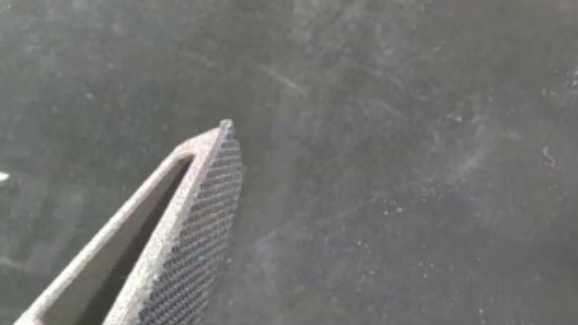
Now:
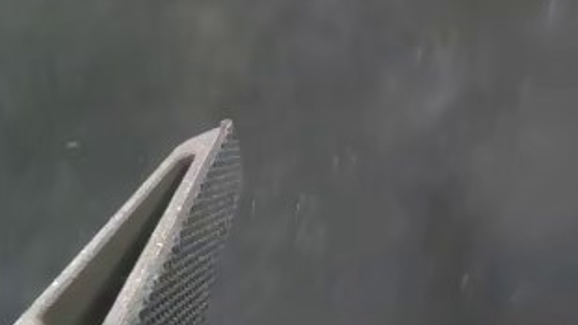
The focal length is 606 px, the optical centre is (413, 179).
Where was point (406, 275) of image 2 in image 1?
[431, 310]
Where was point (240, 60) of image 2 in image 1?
[314, 119]
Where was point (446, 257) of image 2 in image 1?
[463, 298]
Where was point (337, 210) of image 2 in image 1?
[383, 255]
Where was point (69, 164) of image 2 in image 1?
hidden
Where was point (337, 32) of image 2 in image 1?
[393, 96]
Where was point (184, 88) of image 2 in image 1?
[270, 143]
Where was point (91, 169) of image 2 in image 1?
hidden
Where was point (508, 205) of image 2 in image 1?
[516, 258]
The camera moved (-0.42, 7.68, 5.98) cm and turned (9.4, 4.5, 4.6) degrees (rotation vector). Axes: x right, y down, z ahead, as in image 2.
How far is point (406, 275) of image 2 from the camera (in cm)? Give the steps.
Match in image 1: (431, 310)
Lens distortion: small
Without the rotation = (431, 310) rotated by (-9.4, -4.5, -4.6) degrees = (398, 419)
Shift in y = 419 − 275 = 144 px
Pixels from centre = 419 − 179 = 240 px
Depth = (focal length × move down − pixels from centre × move ahead) / shift = (606 × 7.68 − 240 × 5.98) / 144 = (4654.08 − 1435.2) / 144 = 3218.88 / 144 = 22.4 cm
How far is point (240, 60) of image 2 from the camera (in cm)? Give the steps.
Match in image 1: (314, 119)
Lens distortion: small
Without the rotation = (314, 119) rotated by (-9.4, -4.5, -4.6) degrees = (264, 229)
Shift in y = 229 − 60 = 169 px
Pixels from centre = 229 − 179 = 50 px
Depth = (focal length × move down − pixels from centre × move ahead) / shift = (606 × 7.68 − 50 × 5.98) / 169 = (4654.08 − 299) / 169 = 4355.08 / 169 = 25.8 cm
